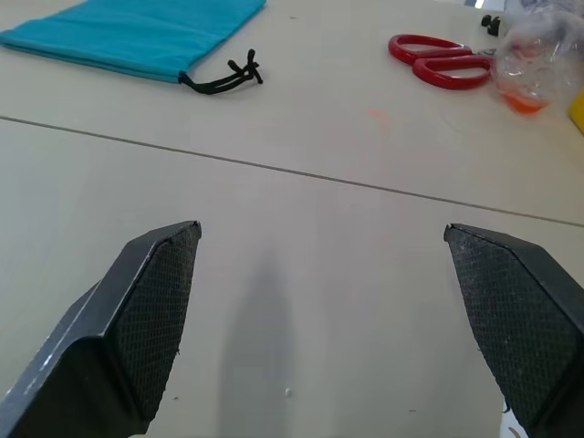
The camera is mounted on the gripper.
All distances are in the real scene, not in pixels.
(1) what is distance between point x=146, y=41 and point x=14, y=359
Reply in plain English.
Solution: 28.5 cm or so.
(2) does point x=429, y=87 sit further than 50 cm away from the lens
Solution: nope
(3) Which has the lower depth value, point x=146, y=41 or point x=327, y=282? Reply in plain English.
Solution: Point x=327, y=282 is nearer.
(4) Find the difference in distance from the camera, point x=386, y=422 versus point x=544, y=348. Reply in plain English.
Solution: Roughly 5.5 cm.
